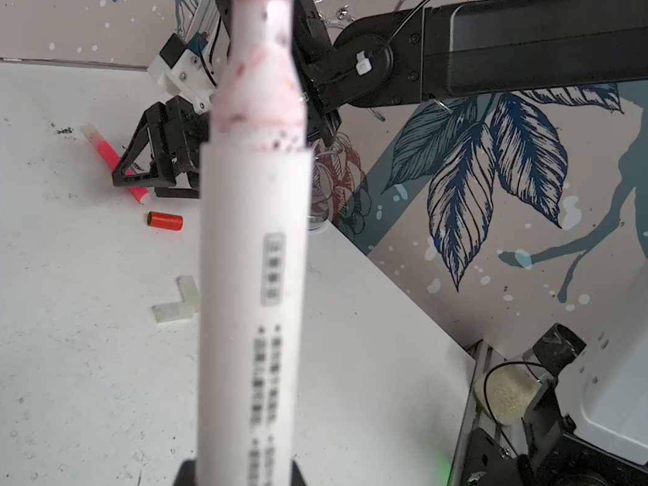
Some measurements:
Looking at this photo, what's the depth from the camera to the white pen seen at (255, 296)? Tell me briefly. Depth: 5.2 cm.
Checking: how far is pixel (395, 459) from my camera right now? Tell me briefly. Roughly 43.8 cm.
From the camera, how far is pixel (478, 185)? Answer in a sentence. It's 67.8 cm away.
